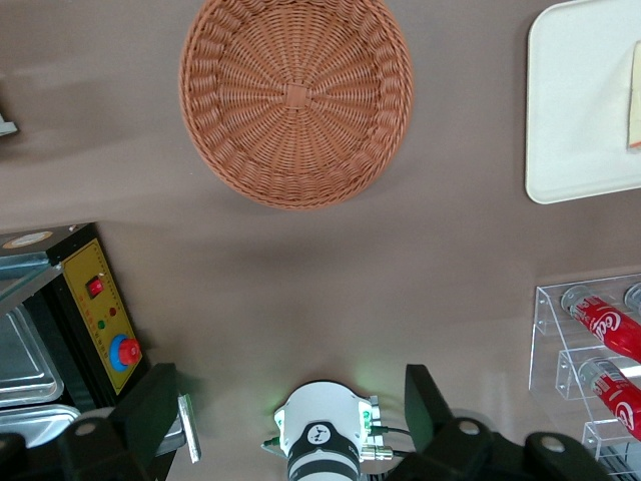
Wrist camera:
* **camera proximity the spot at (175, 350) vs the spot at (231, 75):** the spot at (231, 75)
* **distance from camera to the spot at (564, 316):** 0.670 metres
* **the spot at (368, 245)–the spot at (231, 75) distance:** 0.316 metres
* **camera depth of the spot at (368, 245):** 0.623 metres
